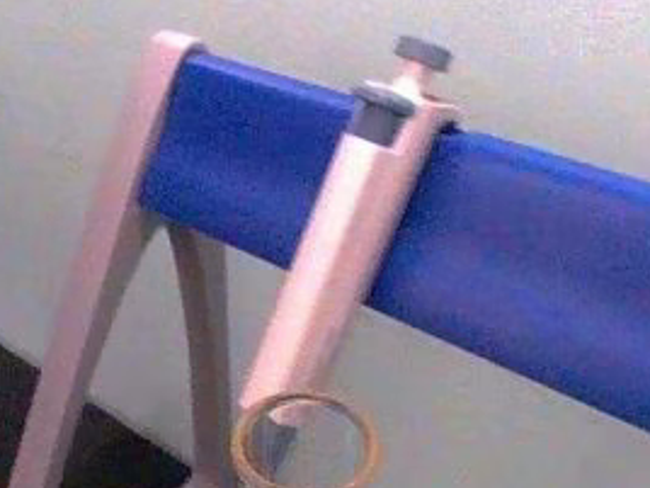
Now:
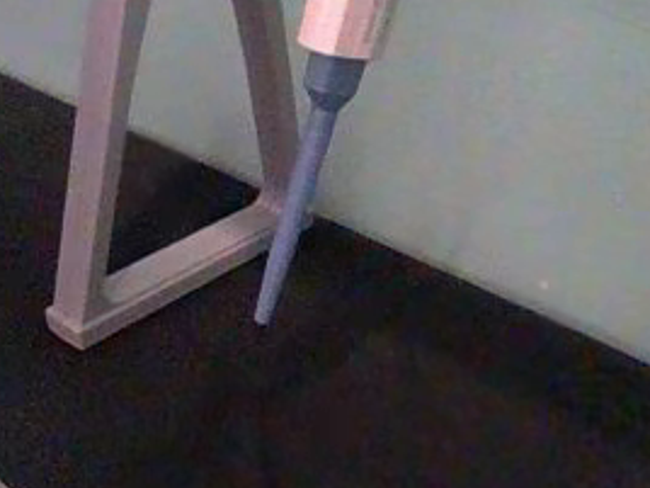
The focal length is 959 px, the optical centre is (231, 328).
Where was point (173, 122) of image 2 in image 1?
[117, 395]
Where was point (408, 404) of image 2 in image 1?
out of view
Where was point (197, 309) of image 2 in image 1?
out of view
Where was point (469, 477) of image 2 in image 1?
out of view
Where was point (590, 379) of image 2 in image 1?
out of view
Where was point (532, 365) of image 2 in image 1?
out of view
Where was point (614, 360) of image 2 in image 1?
out of view
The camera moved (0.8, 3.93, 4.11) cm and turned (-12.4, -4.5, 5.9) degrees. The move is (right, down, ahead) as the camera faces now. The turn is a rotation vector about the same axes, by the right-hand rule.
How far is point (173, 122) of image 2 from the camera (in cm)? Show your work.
Match in image 1: (117, 395)
Lens distortion: small
Corrected for the turn = (117, 395) rotated by (12.4, 4.5, -5.9) degrees = (189, 194)
Parallax in y = 194 - 122 = 72 px
Pixels from centre = 194 - 328 = -134 px
Depth = (focal length * move down - pixels from centre * move ahead) / parallax = (959 * 3.93 - (-134) * 4.11) / 72 = (3768.87 - (-550.74)) / 72 = 4319.61 / 72 = 60.0 cm
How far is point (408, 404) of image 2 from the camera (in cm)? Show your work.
Match in image 1: out of view, so can't triangulate
Estimated depth ~ 40.5 cm
